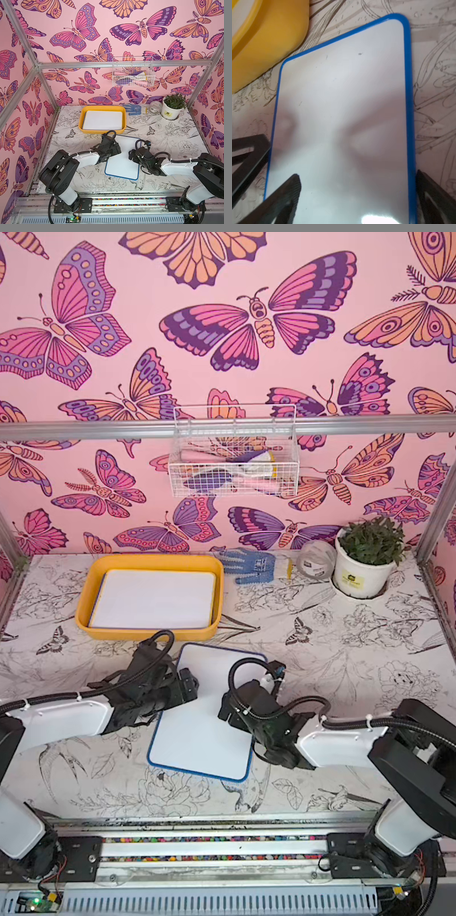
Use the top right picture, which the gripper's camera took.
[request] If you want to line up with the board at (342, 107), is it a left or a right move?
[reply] Pretty sure it's left.
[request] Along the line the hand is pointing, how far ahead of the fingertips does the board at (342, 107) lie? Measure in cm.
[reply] 6.9 cm or so.
